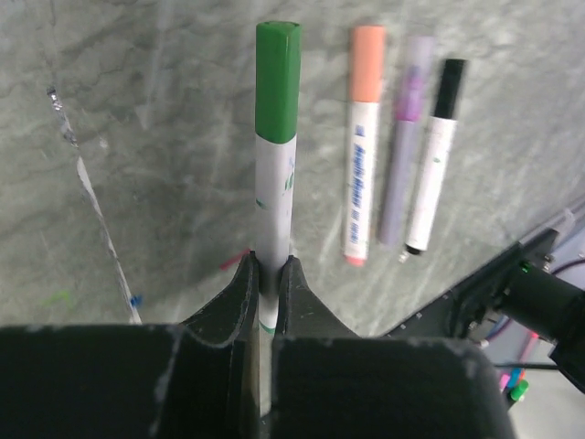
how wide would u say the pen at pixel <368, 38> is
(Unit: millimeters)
13

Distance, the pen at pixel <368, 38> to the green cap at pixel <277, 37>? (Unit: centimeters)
8

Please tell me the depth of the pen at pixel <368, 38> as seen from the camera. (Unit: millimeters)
147

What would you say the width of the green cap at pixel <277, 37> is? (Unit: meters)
0.01

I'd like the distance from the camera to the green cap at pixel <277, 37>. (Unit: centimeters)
9

